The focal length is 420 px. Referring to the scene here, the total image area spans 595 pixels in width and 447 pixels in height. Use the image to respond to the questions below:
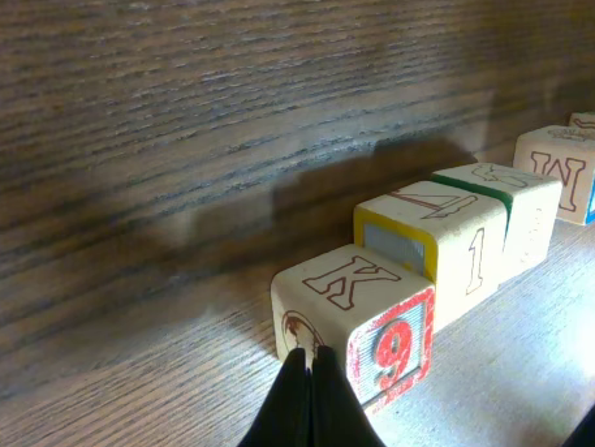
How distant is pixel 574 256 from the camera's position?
0.789ft

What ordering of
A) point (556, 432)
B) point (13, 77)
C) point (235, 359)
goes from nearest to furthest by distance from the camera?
point (13, 77), point (235, 359), point (556, 432)

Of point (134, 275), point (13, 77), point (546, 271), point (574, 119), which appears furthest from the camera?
point (546, 271)

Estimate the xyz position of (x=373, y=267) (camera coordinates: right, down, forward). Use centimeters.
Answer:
(2.0, 1.1, 10.9)

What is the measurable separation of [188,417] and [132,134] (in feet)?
0.24

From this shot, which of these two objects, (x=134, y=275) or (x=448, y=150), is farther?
(x=448, y=150)

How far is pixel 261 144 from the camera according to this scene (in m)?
0.10

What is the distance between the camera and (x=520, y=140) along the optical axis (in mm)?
162

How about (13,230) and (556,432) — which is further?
(556,432)

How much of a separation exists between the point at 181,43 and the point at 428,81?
75mm

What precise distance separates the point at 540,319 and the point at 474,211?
0.17 meters

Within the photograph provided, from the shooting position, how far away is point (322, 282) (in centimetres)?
10.4

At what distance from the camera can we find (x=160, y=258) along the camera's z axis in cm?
9.2

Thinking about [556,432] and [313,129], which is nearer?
[313,129]

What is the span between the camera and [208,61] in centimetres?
8.6

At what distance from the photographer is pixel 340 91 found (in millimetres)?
107

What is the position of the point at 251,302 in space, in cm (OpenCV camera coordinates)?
(-1.2, 2.1, 11.1)

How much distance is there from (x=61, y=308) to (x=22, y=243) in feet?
0.05

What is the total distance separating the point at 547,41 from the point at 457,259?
0.356 feet

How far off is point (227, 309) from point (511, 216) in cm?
8.2

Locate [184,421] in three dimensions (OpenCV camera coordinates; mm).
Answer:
(-29, 51, 109)

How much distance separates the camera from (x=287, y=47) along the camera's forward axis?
95 millimetres

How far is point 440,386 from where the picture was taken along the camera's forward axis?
0.19 metres
